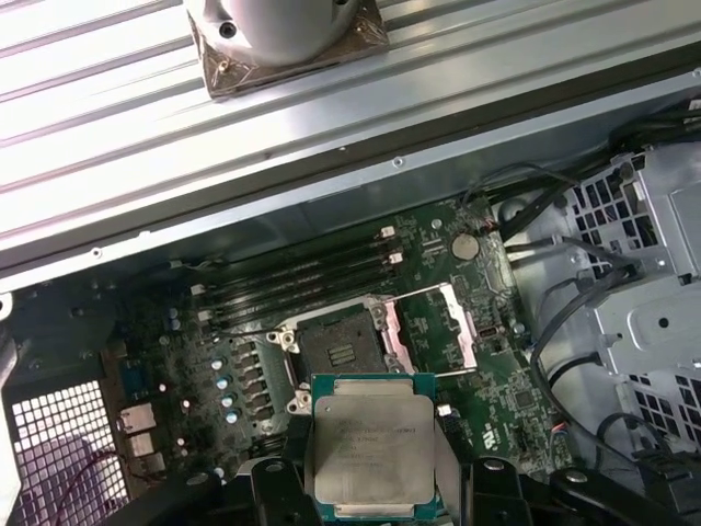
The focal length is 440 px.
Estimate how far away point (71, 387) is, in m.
0.271
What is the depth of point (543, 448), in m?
0.323
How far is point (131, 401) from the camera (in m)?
0.317
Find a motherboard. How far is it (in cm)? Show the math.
Location: (408, 293)
Edges: (123, 426), (528, 331)
Size in the image = sqrt((528 - 123)**2 + (426 - 331)**2) = 416 px
Physical size ~ 30.2 cm
Depth = focal length * physical size / size in the image = 440 * 30.2 / 416 = 31.9 cm
